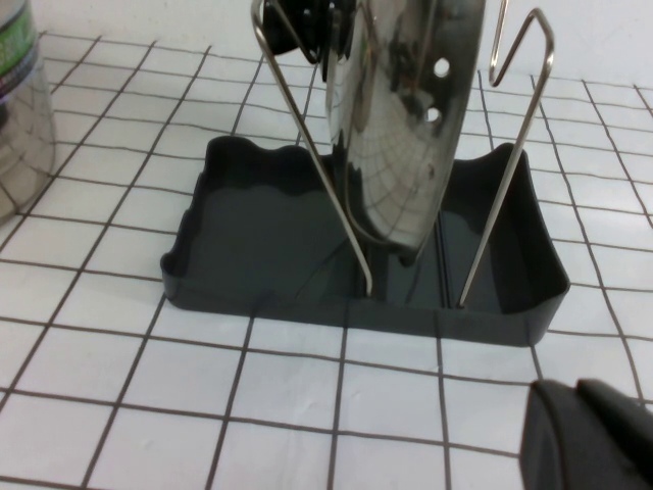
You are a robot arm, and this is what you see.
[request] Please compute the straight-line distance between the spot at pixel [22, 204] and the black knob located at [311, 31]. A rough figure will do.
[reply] 21 cm
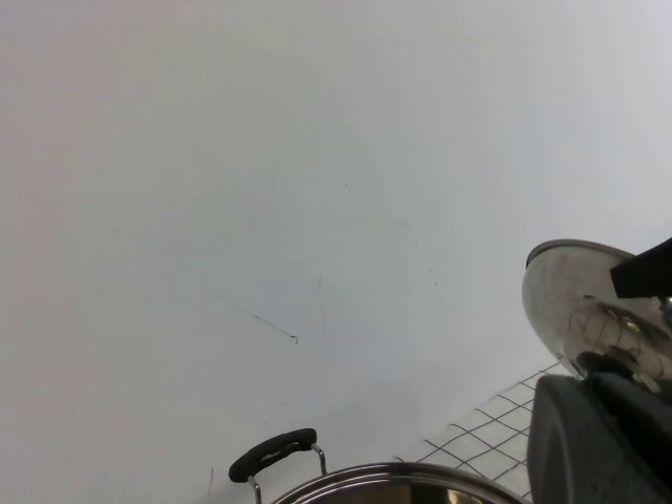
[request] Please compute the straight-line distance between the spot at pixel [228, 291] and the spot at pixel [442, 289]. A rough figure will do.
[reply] 28 cm
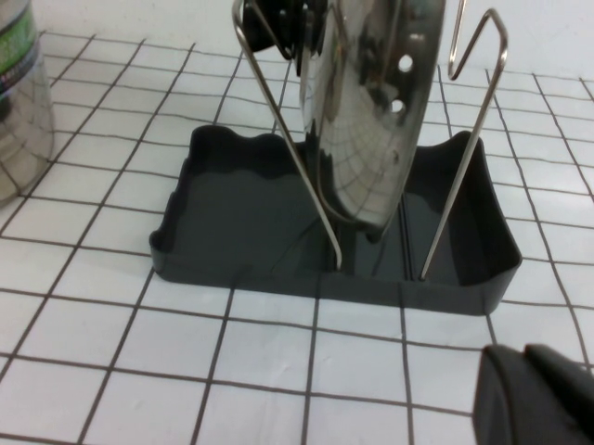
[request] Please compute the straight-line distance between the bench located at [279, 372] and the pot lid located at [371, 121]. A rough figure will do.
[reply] 14 cm
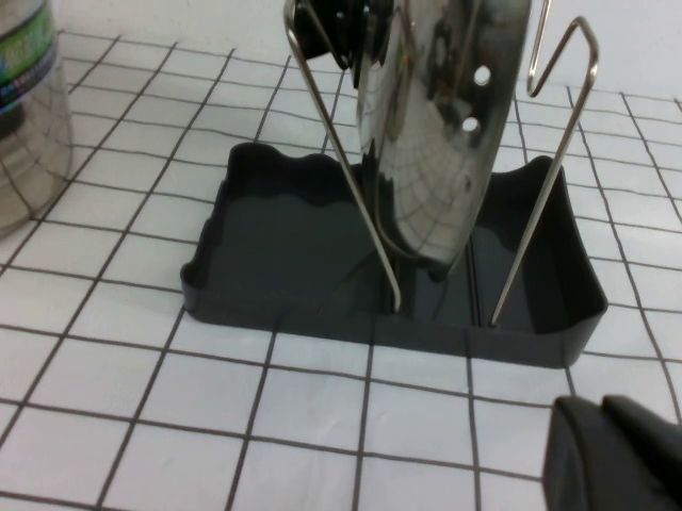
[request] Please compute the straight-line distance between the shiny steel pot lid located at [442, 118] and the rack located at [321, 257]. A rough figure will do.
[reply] 17 cm
